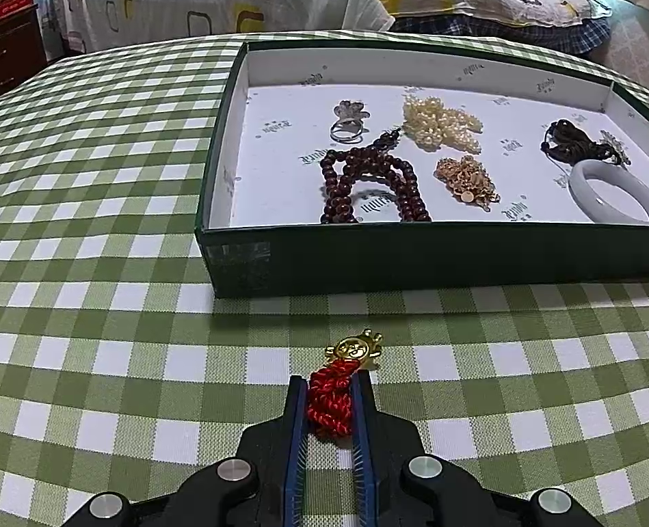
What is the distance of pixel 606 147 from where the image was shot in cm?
23.0

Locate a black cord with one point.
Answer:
(572,141)

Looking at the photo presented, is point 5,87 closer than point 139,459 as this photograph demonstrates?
No

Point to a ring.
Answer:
(349, 128)

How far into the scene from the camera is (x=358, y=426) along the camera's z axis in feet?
0.303

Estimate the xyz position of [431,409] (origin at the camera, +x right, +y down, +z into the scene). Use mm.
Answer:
(34, 47, 127)

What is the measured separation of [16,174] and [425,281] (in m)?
0.260

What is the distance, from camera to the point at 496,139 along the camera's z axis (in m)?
0.250

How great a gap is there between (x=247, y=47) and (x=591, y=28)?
4.887ft

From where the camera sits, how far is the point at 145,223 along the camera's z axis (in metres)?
0.185

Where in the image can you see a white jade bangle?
(609, 193)

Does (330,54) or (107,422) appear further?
(330,54)

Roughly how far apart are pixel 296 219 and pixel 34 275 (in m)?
0.126

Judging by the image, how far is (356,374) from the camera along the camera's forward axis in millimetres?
115

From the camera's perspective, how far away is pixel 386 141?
229 millimetres

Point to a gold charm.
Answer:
(349, 367)

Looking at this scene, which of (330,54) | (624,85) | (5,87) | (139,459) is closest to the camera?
(139,459)

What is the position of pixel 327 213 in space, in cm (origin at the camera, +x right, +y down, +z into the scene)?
(0.1, -2.1, 18.0)

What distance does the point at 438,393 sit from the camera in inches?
5.16

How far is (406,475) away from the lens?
0.231 feet

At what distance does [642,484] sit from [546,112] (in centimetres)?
28.7

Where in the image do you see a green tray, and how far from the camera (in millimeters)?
(469, 258), 148 millimeters
